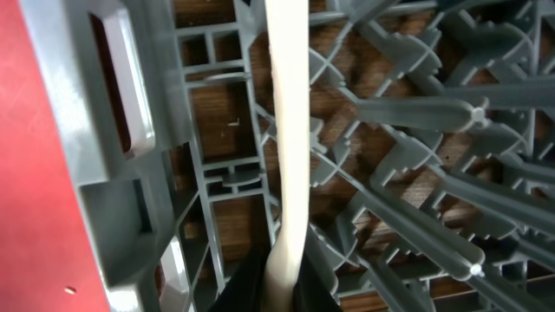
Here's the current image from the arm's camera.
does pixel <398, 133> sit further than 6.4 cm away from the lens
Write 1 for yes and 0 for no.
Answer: 1
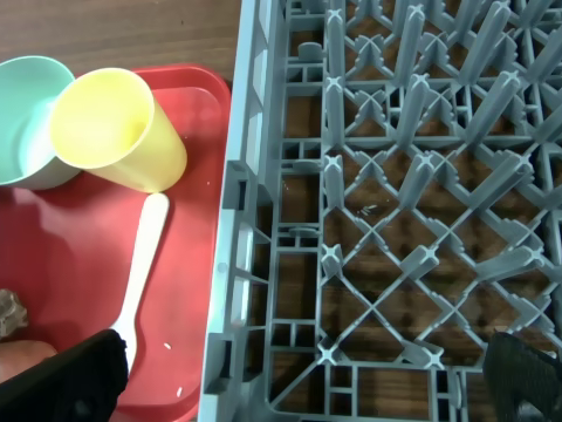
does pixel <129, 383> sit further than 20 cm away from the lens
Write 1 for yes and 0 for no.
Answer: 1
